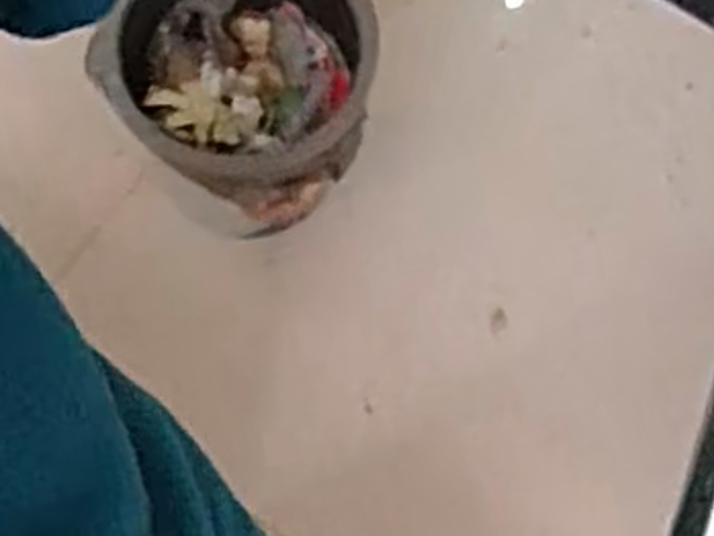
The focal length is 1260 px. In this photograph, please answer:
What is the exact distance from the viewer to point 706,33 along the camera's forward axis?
1.552 meters

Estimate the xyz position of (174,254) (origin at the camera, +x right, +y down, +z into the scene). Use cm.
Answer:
(-20.9, -1.5, 143.6)

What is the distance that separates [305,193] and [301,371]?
0.694ft

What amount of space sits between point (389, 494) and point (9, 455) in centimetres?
116.4

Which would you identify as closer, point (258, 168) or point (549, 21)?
point (258, 168)

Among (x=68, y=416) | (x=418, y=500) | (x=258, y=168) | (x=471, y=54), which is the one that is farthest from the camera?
(x=471, y=54)

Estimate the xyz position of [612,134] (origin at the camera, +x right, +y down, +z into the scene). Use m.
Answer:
(0.293, -0.154, 1.484)

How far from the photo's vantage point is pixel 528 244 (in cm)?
141.2

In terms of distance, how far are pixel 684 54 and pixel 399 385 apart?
0.532 m

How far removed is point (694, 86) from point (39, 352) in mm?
1359

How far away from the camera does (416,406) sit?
4.576 ft

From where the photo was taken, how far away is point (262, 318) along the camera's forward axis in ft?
4.698

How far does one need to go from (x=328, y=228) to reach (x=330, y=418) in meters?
0.216

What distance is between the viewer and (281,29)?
52.19 inches

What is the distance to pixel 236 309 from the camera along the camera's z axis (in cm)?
143.3

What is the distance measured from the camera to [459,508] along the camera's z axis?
1349 mm

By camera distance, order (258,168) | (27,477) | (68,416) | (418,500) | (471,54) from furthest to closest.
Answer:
(471,54)
(418,500)
(258,168)
(68,416)
(27,477)

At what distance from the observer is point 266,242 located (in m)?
1.438

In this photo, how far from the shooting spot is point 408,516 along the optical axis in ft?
4.451

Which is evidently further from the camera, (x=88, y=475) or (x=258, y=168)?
(x=258, y=168)

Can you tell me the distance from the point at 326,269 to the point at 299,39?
264mm

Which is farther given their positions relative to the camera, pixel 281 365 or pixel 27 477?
pixel 281 365

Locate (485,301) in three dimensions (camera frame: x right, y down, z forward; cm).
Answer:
(14.1, 3.8, 140.8)
